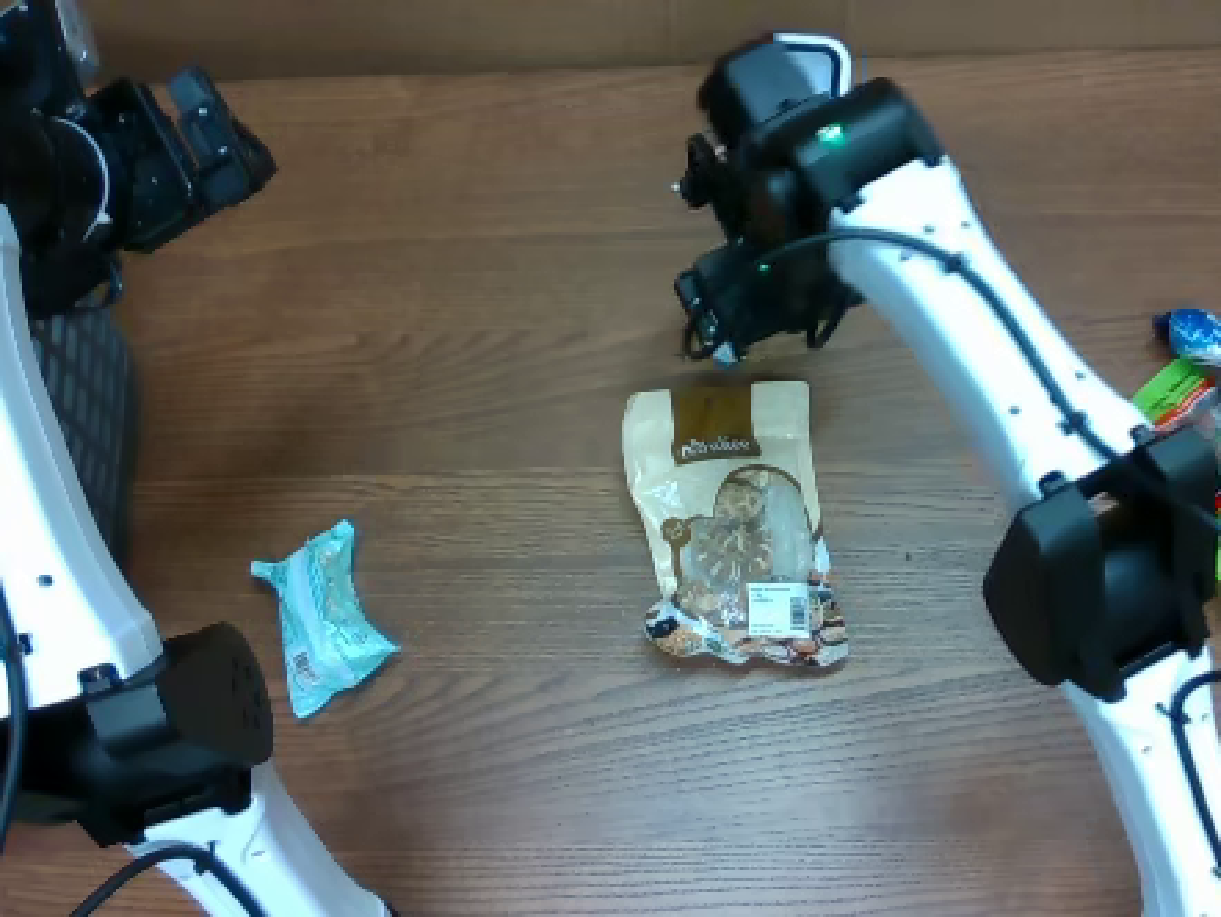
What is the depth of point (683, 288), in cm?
80.9
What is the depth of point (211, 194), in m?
0.600
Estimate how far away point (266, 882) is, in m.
0.584
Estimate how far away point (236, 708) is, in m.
0.514
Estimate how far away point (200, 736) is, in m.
0.465
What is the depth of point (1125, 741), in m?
0.612
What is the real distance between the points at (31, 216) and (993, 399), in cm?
42.1
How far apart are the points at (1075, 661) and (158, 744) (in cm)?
39.4
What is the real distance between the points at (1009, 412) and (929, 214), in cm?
10.9
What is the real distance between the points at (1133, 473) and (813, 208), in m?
0.203
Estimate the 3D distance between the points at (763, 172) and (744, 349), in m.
0.173
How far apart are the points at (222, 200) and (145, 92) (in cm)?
5.7
